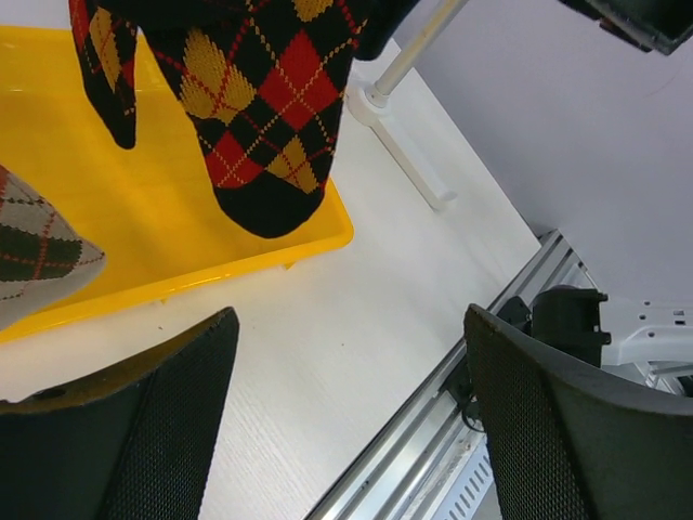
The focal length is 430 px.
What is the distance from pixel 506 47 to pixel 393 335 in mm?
487

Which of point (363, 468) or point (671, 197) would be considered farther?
point (671, 197)

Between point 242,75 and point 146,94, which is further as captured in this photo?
point 146,94

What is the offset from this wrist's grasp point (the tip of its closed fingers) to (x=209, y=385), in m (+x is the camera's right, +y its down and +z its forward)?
(-0.039, 0.016, -0.029)

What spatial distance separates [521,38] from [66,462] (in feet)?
2.424

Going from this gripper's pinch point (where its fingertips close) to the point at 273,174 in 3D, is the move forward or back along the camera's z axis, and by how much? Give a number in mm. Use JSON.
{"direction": "forward", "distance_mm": 64}

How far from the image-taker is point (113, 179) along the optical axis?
0.389 metres

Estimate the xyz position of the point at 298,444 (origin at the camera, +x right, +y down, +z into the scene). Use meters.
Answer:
(-0.050, 0.168, 0.388)

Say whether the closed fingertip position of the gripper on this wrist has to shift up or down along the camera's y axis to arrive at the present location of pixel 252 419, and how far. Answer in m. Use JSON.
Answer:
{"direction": "down", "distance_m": 0.122}

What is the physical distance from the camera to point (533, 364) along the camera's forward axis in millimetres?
93

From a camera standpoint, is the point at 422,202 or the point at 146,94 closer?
the point at 146,94

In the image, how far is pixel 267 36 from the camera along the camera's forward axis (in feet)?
0.478

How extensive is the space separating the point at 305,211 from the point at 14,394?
0.257 metres

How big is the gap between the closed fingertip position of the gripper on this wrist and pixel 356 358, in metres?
0.314

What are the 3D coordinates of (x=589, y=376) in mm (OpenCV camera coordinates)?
(49, 24, 86)

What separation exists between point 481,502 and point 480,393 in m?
0.415

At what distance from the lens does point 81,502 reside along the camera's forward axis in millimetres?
69

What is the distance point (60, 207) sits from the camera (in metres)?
0.358

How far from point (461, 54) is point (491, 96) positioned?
0.278 feet

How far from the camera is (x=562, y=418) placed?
79 millimetres

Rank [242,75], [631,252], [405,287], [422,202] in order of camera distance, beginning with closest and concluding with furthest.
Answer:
[242,75]
[405,287]
[422,202]
[631,252]

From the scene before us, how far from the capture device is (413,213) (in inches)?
22.63

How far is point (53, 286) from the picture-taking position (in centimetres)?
17.9

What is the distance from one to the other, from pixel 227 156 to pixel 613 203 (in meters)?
0.660

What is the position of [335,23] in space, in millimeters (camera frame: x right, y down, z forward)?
(-6, -80, 141)

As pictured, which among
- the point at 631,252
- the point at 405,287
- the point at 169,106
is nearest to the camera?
the point at 169,106

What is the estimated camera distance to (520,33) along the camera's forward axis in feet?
2.066
